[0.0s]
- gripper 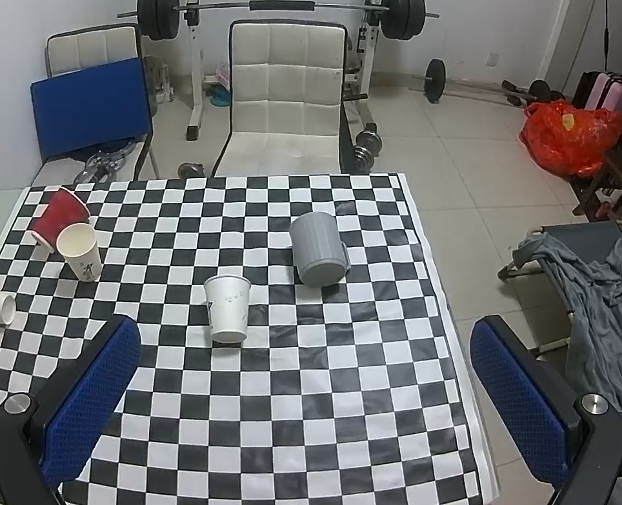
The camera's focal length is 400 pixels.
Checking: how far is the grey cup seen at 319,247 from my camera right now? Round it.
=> 0.66 metres
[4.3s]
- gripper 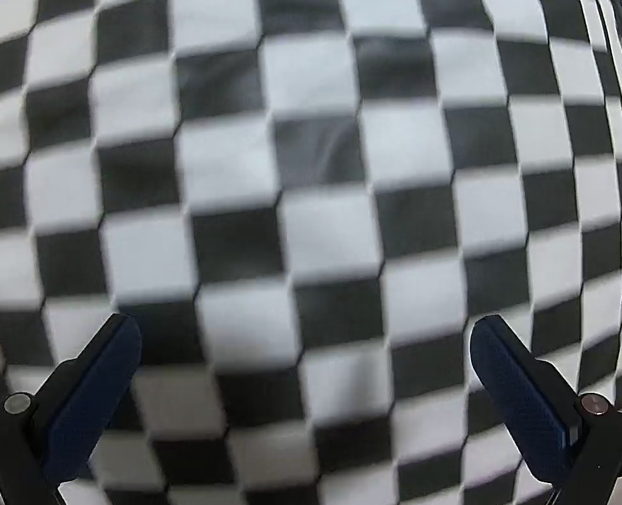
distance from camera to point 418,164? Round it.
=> 0.20 metres
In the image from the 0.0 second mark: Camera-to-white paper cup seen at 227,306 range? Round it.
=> 0.60 metres
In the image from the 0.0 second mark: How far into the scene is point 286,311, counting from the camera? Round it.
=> 0.67 metres
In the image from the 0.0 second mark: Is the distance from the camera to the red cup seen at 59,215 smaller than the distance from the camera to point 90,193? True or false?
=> true
